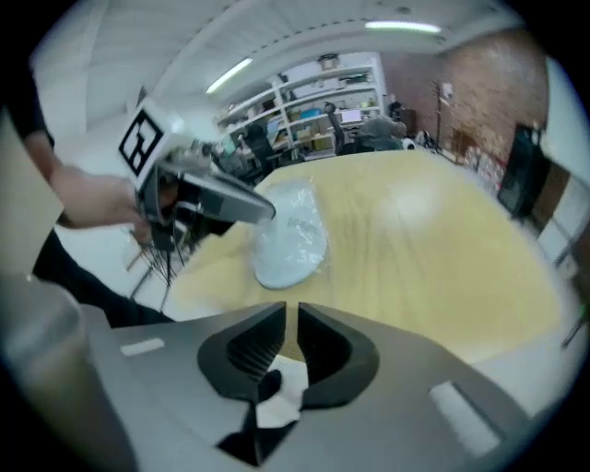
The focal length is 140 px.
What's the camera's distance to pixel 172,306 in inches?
7.3
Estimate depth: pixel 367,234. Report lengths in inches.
7.0
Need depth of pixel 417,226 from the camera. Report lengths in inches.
6.2
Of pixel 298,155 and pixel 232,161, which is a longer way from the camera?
pixel 298,155
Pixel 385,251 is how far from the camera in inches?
5.9
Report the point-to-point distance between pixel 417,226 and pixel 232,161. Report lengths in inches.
97.4
